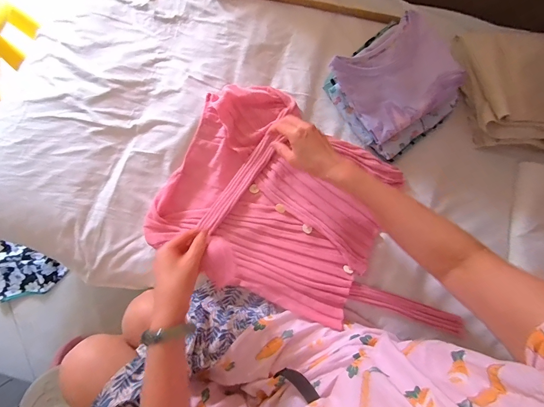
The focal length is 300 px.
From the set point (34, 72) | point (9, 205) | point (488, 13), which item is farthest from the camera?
point (488, 13)

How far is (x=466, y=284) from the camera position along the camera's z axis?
0.397m

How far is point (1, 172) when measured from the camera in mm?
562

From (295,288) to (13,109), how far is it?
67.8 centimetres

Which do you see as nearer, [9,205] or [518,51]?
[9,205]

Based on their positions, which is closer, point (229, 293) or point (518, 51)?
point (229, 293)

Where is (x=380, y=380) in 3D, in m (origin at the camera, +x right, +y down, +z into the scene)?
(0.125, 0.206, 0.356)

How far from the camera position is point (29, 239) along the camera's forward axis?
0.561 metres

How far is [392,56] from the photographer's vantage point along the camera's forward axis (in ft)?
1.900

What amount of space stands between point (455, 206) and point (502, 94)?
9.17 inches

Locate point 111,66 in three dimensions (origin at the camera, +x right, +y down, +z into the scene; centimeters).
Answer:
(-32.6, -27.9, 59.0)

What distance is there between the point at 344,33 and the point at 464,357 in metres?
0.635

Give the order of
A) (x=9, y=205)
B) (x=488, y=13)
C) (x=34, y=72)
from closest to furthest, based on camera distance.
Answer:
(x=9, y=205) < (x=34, y=72) < (x=488, y=13)

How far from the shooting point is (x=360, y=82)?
1.929 ft

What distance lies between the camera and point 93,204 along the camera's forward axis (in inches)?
22.50

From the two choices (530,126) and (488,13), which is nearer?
(530,126)

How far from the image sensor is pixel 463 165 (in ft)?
2.149

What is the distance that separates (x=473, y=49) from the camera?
619 millimetres

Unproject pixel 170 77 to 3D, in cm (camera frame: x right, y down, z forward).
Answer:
(-21.2, -26.3, 60.9)

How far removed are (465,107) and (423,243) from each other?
15.40 inches

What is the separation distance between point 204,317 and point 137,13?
2.115 ft

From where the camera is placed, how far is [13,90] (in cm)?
61.6

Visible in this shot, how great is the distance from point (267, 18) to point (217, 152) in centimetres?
32.0
